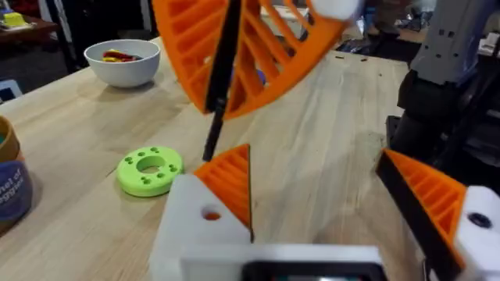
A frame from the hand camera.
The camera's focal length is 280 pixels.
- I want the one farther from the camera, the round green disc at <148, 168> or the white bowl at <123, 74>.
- The white bowl
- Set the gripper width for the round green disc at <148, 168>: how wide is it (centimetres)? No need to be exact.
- 8 centimetres
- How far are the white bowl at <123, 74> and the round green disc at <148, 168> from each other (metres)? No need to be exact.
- 0.25 metres
